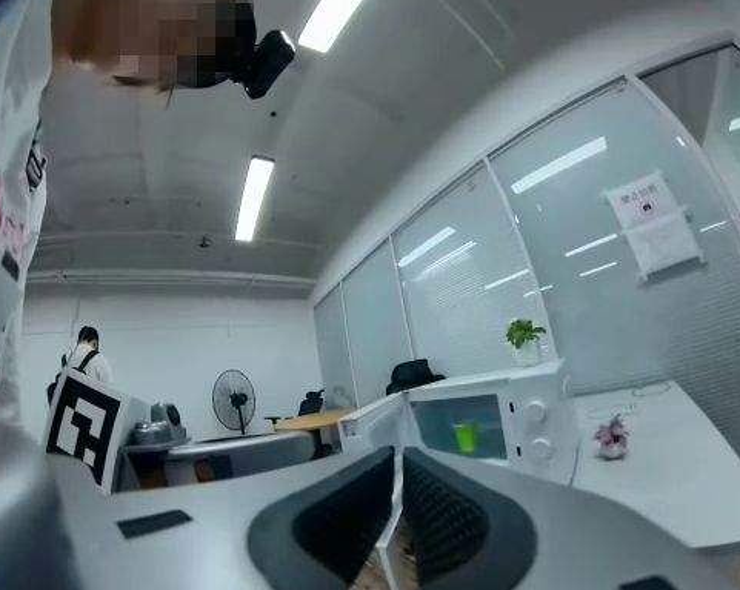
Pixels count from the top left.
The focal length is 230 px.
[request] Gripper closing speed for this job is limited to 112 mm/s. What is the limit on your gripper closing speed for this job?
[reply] My gripper closing speed is limited to 112 mm/s.
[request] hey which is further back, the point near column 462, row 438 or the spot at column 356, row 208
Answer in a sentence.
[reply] The spot at column 356, row 208 lies farther out.
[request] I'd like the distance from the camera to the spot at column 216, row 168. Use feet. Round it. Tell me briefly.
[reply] Approximately 8 ft.
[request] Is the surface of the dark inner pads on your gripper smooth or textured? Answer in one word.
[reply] Textured
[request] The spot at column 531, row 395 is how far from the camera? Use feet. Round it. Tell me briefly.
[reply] About 1 ft.
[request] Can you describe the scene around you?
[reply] I'm in a white room with long ceiling lights and frosted glass partitions along the right side. A white microwave with its door open holds a green cup, and a potted plant sits on top of it. In the background there is a black standing fan and a person facing away.
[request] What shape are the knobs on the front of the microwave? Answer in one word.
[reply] Round
